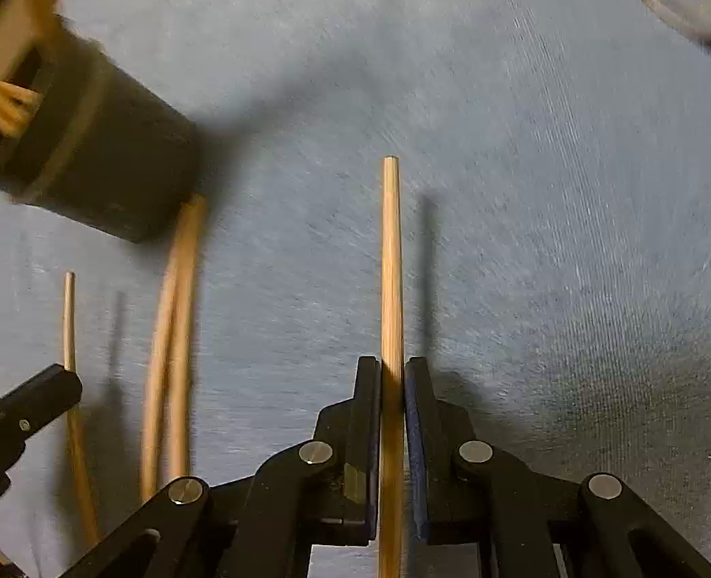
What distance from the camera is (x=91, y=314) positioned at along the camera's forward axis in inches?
8.02

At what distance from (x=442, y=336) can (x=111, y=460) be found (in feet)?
0.603

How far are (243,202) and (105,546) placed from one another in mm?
148

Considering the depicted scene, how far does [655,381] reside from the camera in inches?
4.31

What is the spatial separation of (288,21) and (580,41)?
0.481 ft

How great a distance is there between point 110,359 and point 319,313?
12.6 cm

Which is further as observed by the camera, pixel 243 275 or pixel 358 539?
pixel 243 275

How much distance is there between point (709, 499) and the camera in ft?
0.305

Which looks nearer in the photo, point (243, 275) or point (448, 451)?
point (448, 451)

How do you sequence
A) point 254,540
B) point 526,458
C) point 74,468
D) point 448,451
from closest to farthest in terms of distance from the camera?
point 254,540, point 448,451, point 526,458, point 74,468

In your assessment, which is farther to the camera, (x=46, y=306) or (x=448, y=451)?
(x=46, y=306)

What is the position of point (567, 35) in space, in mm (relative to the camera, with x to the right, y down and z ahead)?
(88, -106, 136)

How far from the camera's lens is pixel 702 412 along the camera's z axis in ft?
0.330

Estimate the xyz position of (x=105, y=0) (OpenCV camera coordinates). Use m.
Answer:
(-0.263, -0.284, 0.294)

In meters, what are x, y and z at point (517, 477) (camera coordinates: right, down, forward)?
(0.030, 0.037, 0.071)

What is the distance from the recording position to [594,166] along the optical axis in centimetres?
12.7

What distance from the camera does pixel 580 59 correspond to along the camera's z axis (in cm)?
13.3

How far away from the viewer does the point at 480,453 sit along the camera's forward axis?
0.257ft

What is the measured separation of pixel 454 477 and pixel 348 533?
23 mm

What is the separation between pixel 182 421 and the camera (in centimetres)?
16.7

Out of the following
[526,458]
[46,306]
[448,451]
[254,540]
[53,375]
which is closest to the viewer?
[254,540]

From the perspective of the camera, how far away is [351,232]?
15.5 cm

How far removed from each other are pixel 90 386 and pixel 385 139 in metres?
0.200
